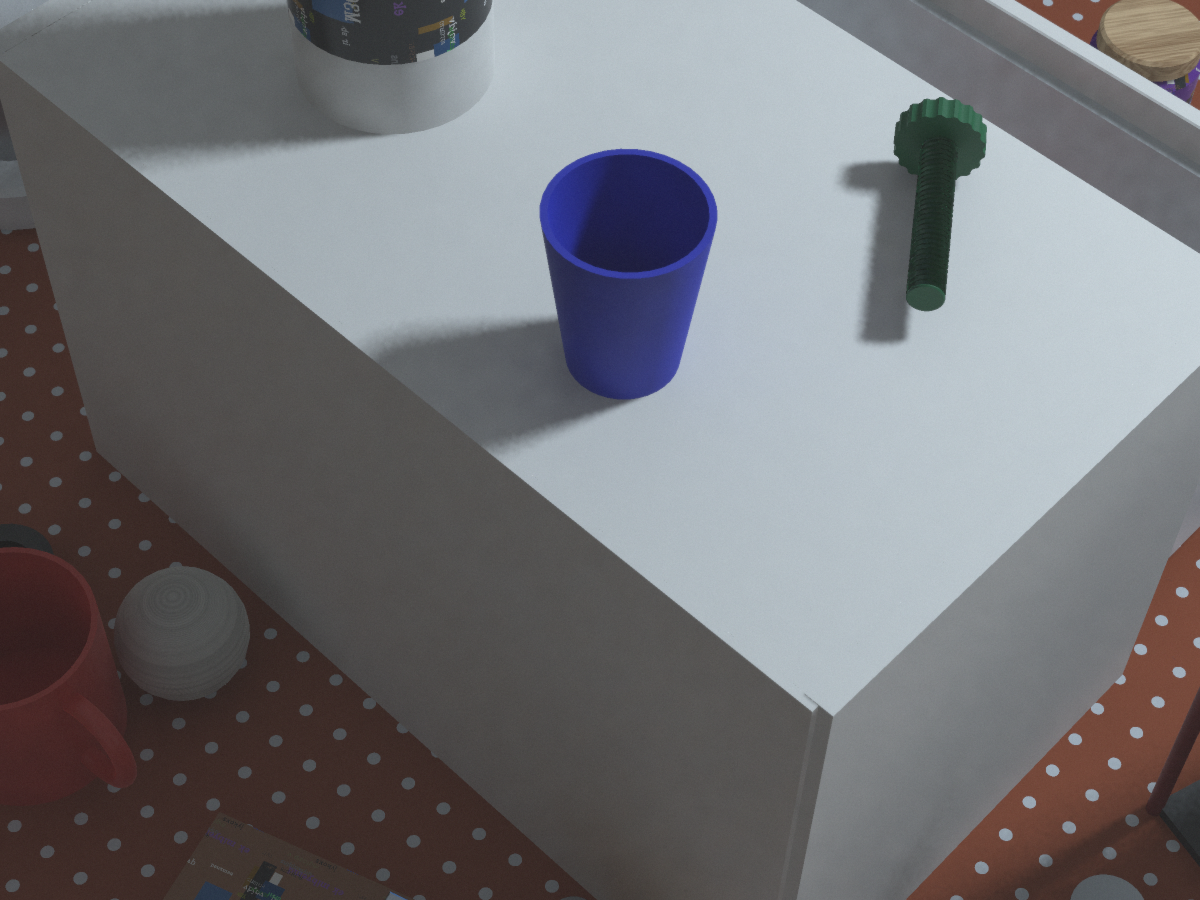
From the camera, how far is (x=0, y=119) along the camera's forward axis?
1.258m

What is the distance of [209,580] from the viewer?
1.079 m

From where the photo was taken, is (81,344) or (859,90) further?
(81,344)

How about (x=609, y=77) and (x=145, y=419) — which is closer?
(x=609, y=77)

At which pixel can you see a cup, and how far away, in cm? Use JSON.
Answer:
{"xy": [626, 233], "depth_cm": 84.8}

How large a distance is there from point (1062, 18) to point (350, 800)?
2.348 feet

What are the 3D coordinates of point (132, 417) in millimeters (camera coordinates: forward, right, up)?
(1121, -240, 17)

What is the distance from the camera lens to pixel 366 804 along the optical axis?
3.516 ft

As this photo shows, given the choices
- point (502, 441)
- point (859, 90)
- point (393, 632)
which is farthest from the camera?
point (393, 632)

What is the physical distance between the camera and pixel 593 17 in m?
0.987

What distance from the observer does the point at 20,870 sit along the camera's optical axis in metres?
1.047

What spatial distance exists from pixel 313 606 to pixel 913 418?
14.51 inches

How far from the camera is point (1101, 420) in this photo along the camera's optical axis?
2.790 ft

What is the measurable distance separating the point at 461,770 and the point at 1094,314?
391mm

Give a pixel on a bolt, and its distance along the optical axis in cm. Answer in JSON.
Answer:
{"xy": [937, 161], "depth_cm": 89.9}

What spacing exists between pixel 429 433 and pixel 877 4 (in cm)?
54.4

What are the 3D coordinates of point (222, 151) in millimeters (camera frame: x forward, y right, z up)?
(932, -161, 127)

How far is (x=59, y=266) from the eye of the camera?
1066mm

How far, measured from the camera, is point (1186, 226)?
1211 mm
